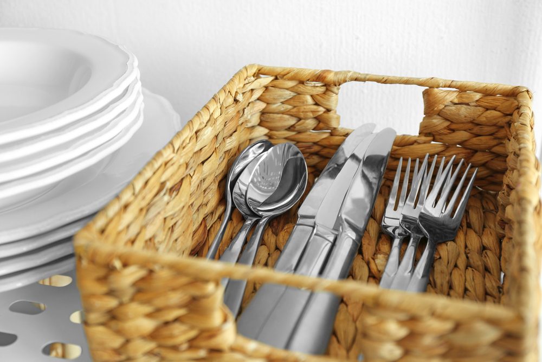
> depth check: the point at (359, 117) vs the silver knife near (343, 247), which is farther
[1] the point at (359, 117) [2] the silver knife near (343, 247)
1
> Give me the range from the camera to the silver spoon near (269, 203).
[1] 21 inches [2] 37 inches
1
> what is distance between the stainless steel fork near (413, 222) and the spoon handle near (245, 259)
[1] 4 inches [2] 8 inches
1
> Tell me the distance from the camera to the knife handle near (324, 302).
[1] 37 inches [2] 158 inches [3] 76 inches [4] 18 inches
4
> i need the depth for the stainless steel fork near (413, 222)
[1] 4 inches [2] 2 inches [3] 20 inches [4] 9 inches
3
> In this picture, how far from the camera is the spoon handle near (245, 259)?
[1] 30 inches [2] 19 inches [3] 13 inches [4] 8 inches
2
